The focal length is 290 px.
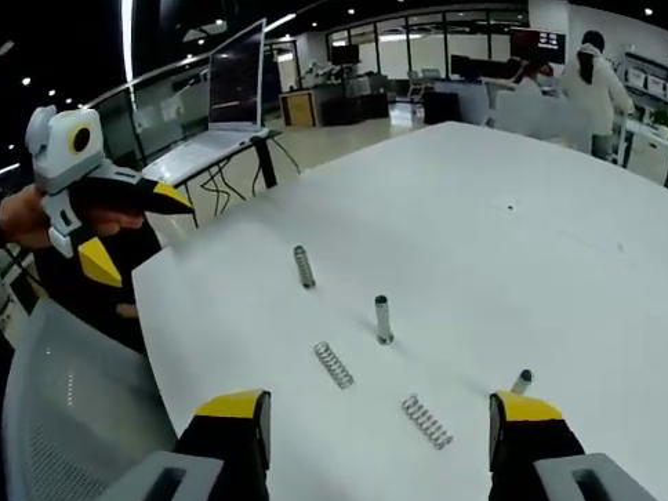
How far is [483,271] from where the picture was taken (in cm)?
33.3

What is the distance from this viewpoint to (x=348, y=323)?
0.31 metres

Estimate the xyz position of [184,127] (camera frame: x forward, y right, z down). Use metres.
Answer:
(5.177, -3.200, -2.577)

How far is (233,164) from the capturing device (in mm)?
3831

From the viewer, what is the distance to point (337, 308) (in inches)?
13.00

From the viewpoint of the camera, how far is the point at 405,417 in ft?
0.69

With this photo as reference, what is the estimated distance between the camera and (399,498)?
0.504ft

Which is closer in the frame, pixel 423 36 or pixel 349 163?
pixel 349 163

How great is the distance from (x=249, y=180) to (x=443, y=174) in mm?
2862

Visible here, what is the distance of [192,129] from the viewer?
5264mm

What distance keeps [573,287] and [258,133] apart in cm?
59.6

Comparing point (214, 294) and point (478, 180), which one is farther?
point (478, 180)

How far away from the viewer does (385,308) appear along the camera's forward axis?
0.819 feet

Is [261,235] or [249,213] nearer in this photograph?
[261,235]

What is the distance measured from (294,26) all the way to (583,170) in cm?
662.0

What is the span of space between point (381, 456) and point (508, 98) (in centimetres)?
131.0

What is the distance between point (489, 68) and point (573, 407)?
5.51 m

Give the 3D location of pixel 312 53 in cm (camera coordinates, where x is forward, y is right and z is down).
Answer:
(519.3, -59.8, -419.1)

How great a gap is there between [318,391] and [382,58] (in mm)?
6379

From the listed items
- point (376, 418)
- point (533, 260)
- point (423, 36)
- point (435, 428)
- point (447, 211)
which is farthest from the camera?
point (423, 36)

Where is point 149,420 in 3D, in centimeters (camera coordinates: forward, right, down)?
(24.8, -22.4, 18.8)

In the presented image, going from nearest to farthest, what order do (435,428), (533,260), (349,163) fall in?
(435,428)
(533,260)
(349,163)

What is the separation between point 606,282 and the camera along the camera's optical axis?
262mm
